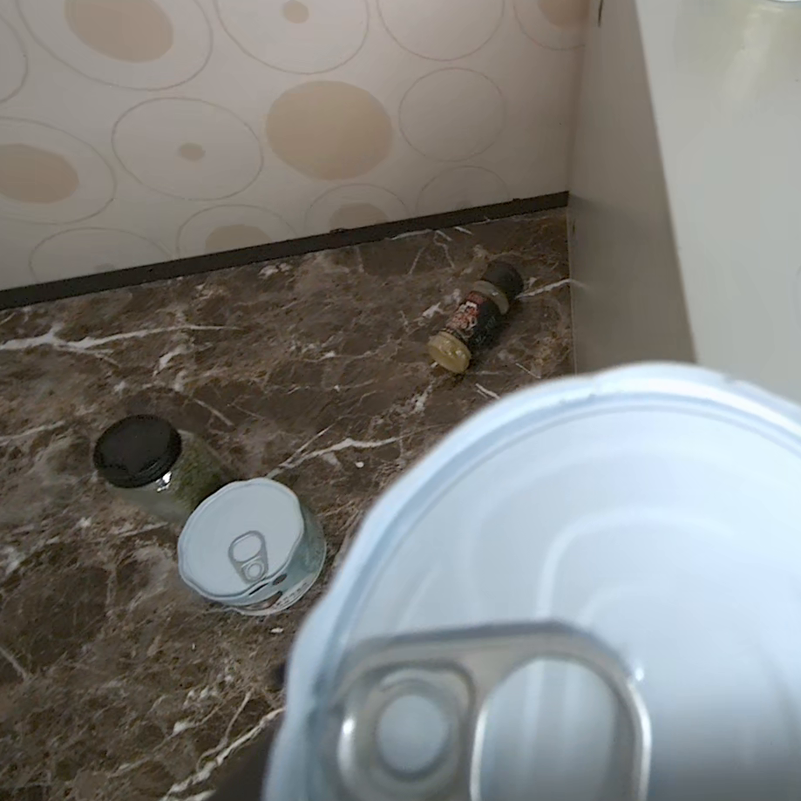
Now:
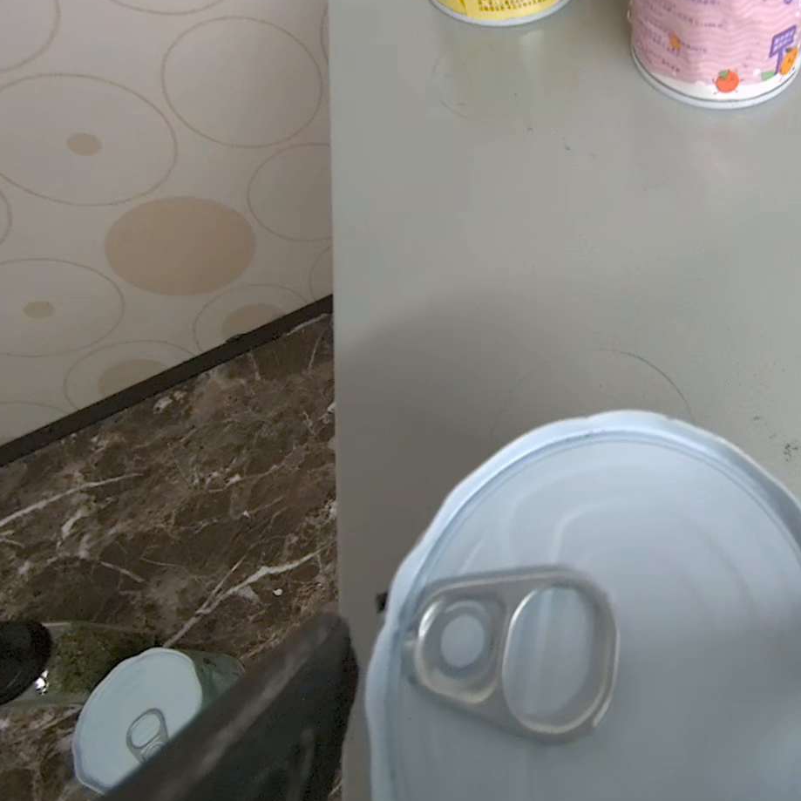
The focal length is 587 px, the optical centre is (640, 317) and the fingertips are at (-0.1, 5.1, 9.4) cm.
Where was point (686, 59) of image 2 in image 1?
out of view
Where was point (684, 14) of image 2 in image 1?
out of view
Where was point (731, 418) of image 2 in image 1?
out of view
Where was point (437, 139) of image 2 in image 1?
[724, 69]
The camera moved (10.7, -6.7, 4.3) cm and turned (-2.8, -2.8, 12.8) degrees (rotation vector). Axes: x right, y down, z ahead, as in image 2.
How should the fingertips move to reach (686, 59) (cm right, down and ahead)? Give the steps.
In image 1: out of view, so can't triangulate
Depth by eye: about 22.5 cm
Right of the camera: about 1.7 cm
Down from the camera: about -9.2 cm
From the fingertips = (right, down, depth) - fingertips = (1.7, -9.2, 22.5) - (-0.1, 5.1, 9.4) = (1.8, -14.3, 13.1) cm
If I closed now, would that point be between the fingertips? no
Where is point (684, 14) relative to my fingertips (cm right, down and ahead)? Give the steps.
In image 1: out of view, so can't triangulate
Depth by eye: about 21.1 cm
Right of the camera: about 1.6 cm
Down from the camera: about -10.2 cm
From the fingertips = (right, down, depth) - fingertips = (1.6, -10.2, 21.1) - (-0.1, 5.1, 9.4) = (1.7, -15.3, 11.7) cm
If I closed now, would that point be between the fingertips? no
